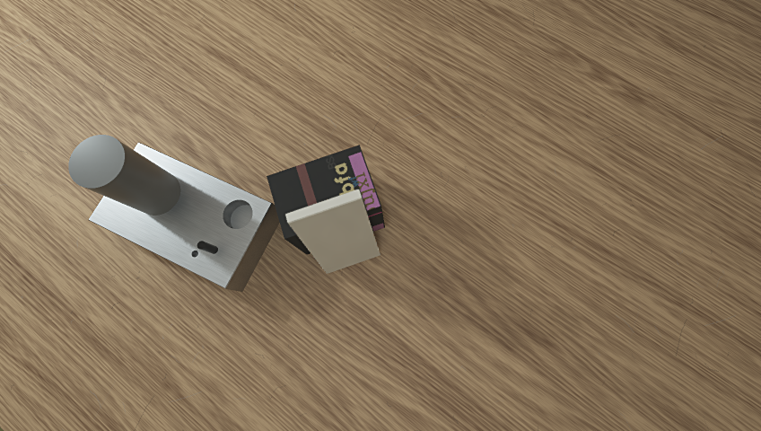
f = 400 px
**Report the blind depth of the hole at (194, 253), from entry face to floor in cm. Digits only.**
0.6

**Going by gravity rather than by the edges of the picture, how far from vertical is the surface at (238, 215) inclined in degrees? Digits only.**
89

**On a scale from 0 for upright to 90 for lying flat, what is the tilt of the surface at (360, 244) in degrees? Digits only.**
12

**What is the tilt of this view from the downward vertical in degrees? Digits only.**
15

